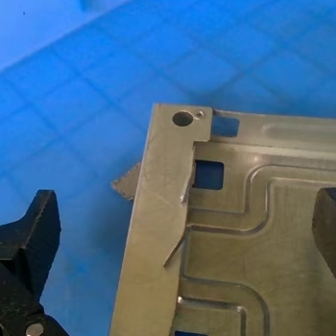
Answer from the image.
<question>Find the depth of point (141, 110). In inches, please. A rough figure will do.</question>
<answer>Roughly 10 in from the viewpoint.</answer>
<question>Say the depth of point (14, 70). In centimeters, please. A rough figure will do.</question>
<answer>Roughly 29 cm from the viewpoint.</answer>
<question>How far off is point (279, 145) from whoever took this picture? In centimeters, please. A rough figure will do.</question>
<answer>Approximately 22 cm.</answer>
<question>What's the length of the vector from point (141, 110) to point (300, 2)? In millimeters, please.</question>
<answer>About 160 mm.</answer>
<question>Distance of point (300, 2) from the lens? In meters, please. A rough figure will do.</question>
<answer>0.32 m from the camera.</answer>
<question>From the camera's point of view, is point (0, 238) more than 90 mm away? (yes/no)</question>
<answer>Yes</answer>
